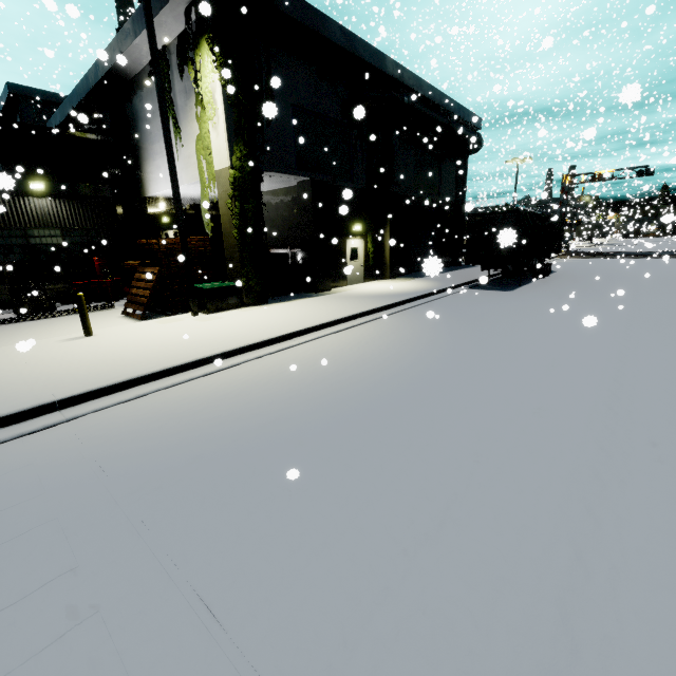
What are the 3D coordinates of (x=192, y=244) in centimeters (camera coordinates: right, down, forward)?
(-545, -351, 1268)

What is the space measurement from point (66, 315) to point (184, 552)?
14.2m

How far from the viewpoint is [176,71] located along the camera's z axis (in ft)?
43.2

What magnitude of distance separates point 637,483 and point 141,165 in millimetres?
21418

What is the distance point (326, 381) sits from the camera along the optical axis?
21.1 ft

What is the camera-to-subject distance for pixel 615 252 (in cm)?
3462

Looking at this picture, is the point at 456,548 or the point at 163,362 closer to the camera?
the point at 456,548

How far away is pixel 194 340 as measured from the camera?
865 cm

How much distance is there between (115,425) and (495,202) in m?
81.6

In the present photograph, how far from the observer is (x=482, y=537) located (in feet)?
9.75

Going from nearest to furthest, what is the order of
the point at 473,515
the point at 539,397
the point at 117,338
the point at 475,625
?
the point at 475,625
the point at 473,515
the point at 539,397
the point at 117,338

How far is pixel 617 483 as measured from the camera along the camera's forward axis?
3.55m

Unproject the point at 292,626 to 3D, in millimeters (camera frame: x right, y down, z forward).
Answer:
(-319, 2008, 2350)

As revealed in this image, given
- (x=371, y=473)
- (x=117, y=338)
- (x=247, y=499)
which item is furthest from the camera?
(x=117, y=338)

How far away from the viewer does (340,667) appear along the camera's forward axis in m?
2.11

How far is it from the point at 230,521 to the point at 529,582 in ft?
8.49

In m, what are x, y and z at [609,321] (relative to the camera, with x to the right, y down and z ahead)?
(8.00, -0.48, 9.94)

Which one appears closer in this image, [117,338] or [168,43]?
[117,338]

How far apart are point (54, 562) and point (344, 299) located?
39.0ft

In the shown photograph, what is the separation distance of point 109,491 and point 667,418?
721cm

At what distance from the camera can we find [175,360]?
277 inches

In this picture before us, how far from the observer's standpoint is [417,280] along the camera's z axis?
19266mm

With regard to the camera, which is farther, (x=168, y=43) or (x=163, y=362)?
(x=168, y=43)
